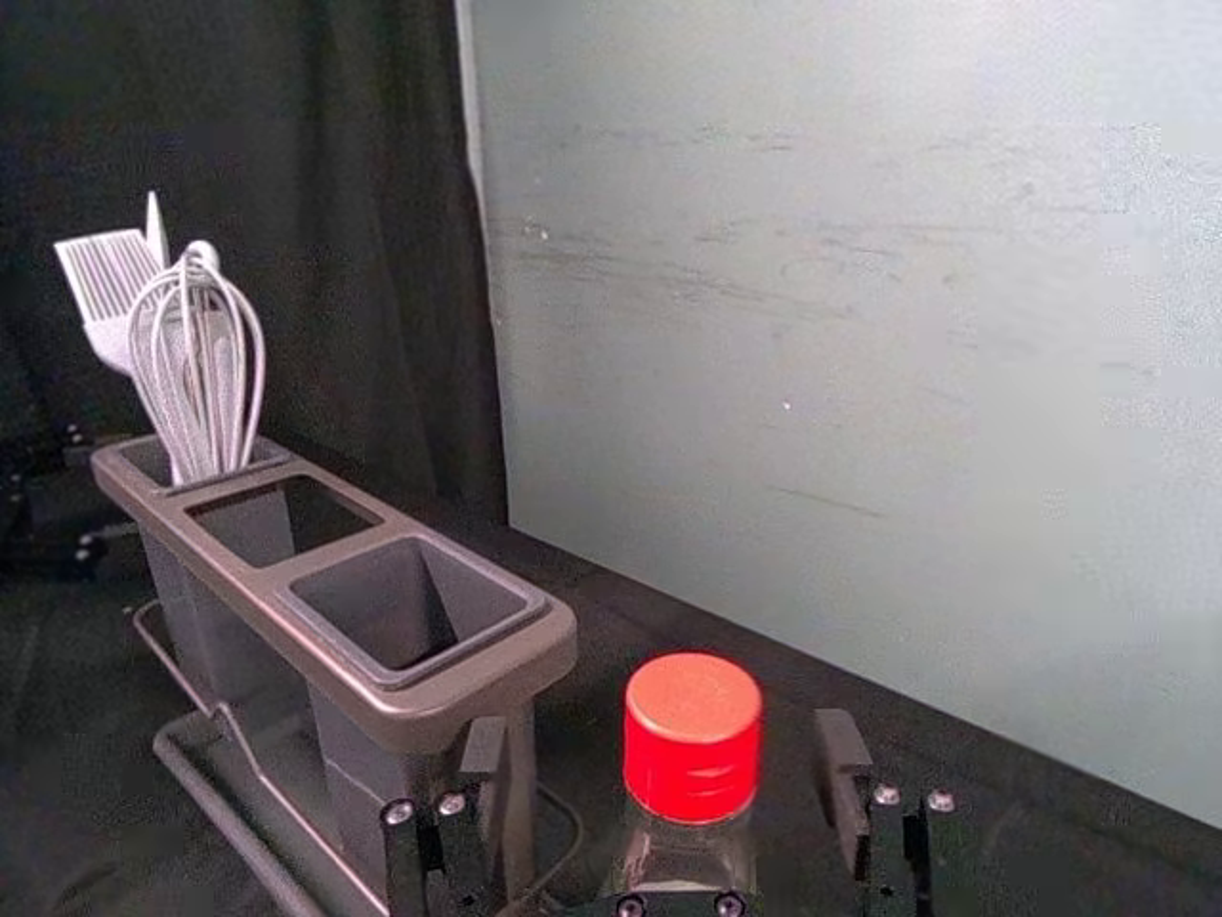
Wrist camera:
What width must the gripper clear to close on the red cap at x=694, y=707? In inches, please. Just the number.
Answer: 1.1
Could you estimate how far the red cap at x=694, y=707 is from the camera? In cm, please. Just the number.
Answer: 15.9
